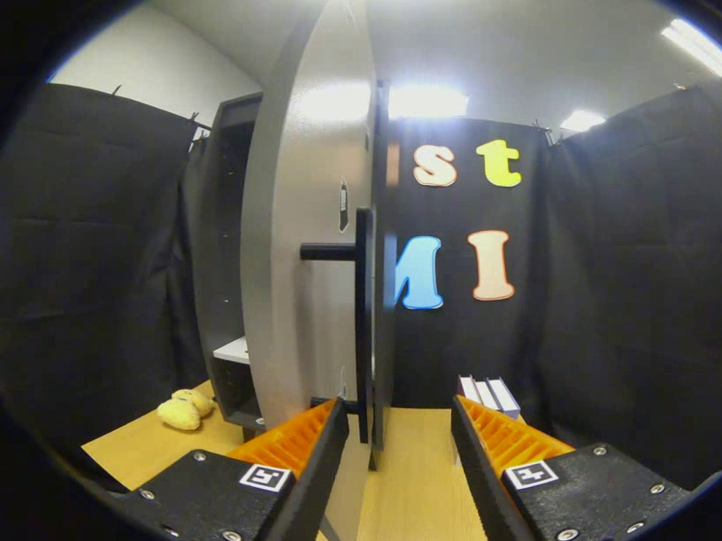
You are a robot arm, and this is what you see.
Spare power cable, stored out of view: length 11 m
So how far away from us is the point at (234, 351) in this picture? No need to be exact. Use a full sentence.
Answer: The distance between the lens and the point at (234, 351) is 569 millimetres.
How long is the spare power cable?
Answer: The spare power cable is 11 m long.
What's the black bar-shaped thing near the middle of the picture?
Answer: A door handle
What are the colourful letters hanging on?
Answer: The black curtain at the back
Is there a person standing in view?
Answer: No, nobody in view
